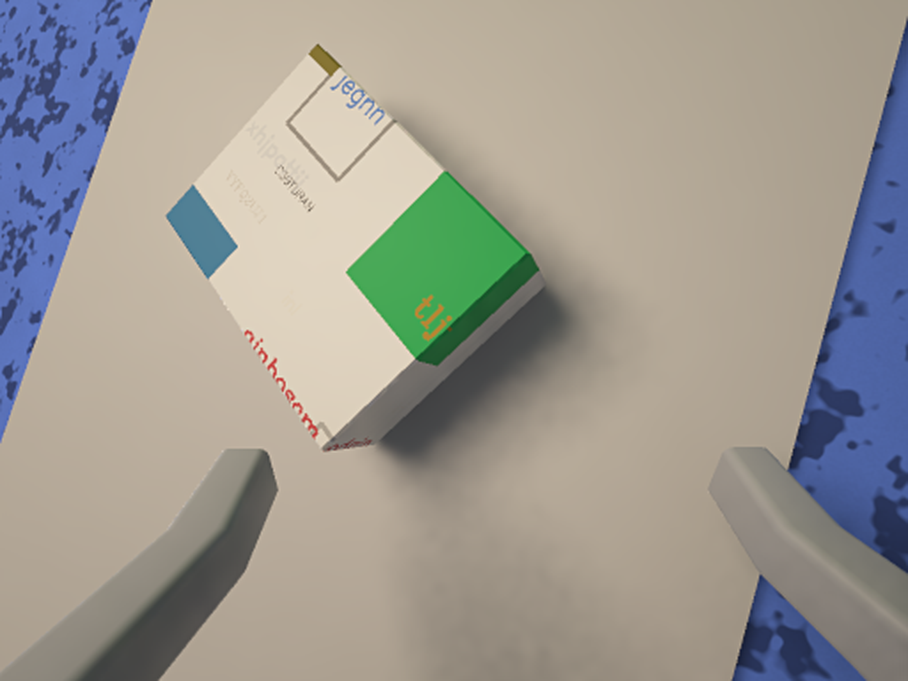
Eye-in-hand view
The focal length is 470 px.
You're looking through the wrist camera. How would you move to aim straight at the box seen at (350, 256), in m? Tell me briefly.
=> Correction is 0.037 metres to the left and 0.032 metres up.
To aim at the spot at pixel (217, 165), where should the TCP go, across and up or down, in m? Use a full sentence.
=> Move 0.082 metres to the left and 0.049 metres up to align with the spot at pixel (217, 165).
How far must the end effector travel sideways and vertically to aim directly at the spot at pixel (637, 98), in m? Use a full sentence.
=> The offset is 0.046 metres to the right and 0.068 metres up.
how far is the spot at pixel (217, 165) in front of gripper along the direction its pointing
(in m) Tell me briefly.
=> It's 0.081 metres.
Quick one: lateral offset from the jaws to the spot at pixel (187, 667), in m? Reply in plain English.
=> Roughly 0.100 metres to the left for the spot at pixel (187, 667).
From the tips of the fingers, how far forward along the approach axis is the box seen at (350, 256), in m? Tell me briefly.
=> 0.047 metres from the fingertips.
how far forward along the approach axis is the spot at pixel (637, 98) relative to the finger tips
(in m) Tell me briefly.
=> 0.081 metres in the pointing direction.
